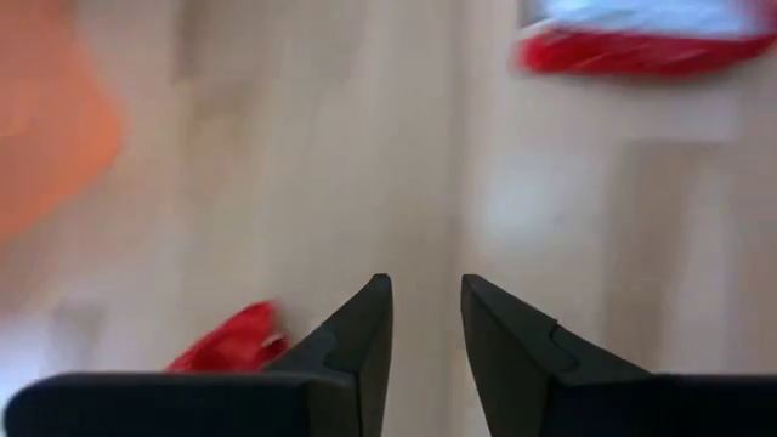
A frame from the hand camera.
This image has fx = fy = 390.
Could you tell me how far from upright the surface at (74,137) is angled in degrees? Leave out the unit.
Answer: 88
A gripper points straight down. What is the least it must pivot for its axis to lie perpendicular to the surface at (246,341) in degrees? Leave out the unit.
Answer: 22
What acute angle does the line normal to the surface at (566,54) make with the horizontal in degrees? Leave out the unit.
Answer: 45
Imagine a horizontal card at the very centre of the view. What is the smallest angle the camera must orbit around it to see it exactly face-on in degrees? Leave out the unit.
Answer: 7
